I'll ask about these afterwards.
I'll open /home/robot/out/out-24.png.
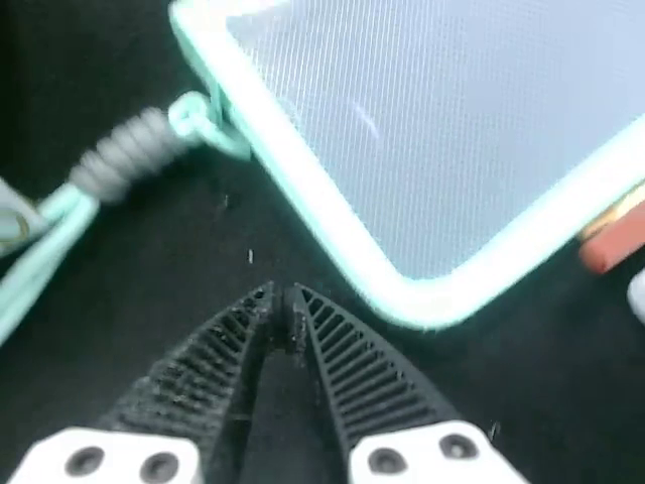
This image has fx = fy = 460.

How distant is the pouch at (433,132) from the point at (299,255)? 63 millimetres
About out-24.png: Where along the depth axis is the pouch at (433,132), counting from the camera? 160 millimetres
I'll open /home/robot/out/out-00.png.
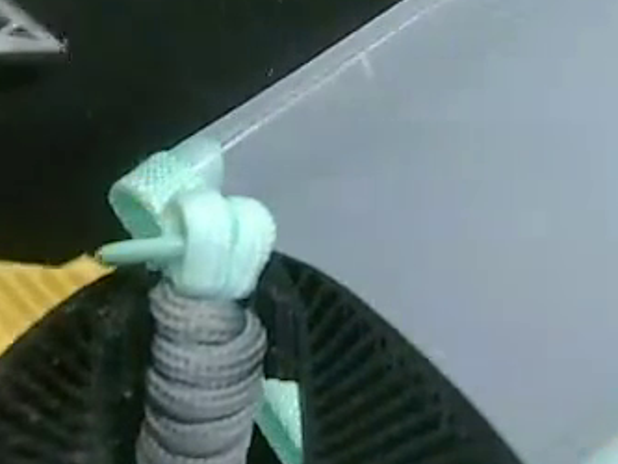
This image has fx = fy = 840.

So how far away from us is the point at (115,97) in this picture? 192 millimetres
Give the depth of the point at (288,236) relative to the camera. 204 millimetres
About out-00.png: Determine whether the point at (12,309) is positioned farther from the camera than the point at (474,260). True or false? false
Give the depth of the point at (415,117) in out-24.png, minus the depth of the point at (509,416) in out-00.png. -58 millimetres
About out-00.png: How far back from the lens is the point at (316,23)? 203 millimetres
